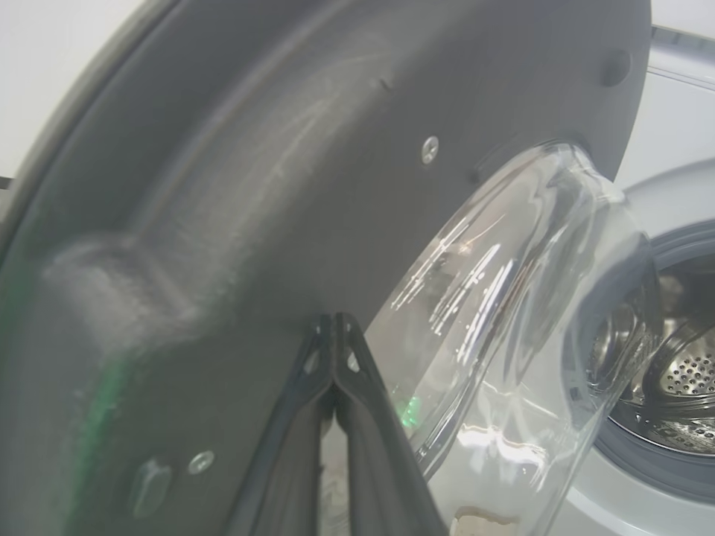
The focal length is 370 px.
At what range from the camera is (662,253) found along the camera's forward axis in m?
0.36

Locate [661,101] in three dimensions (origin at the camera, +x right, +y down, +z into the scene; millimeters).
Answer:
(275, -151, 332)

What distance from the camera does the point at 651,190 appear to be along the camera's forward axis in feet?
1.17

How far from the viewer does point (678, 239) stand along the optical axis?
0.35 m

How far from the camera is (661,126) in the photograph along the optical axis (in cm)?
33.7

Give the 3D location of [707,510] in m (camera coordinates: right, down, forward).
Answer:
(0.385, 0.267, 0.404)

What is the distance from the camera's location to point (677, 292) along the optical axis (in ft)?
1.24

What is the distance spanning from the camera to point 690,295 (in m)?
0.38

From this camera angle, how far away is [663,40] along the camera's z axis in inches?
12.53

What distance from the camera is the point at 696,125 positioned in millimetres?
323

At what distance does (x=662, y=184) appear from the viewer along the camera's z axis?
0.35 metres

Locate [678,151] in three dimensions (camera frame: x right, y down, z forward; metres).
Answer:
(0.291, -0.106, 0.336)
